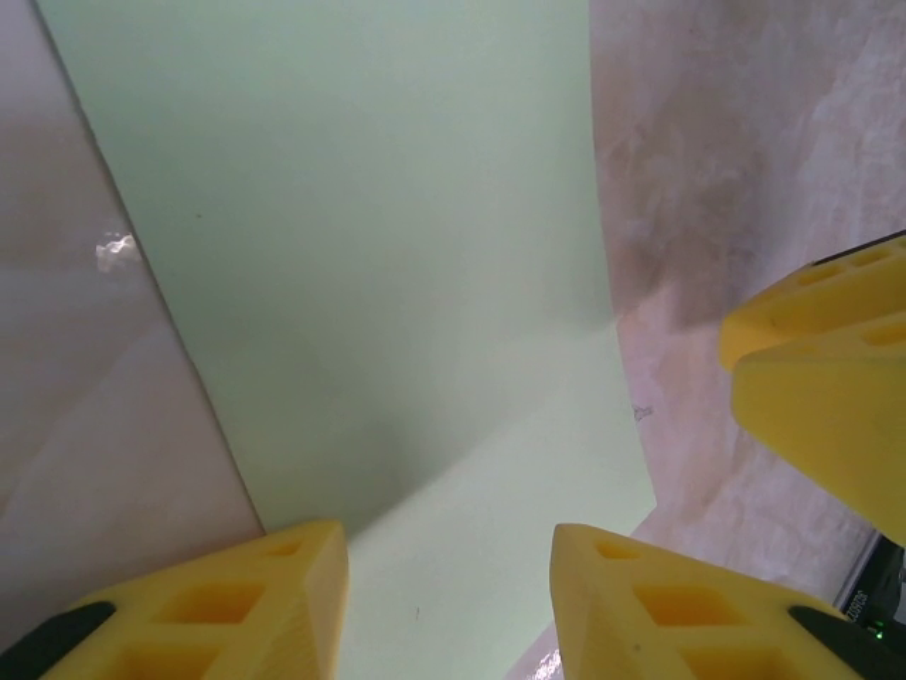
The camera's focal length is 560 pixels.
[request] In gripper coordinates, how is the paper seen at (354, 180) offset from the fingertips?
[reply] left by 0.015 m, up by 0.057 m, forward by 0.021 m
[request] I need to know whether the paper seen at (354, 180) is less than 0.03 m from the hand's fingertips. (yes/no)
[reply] no
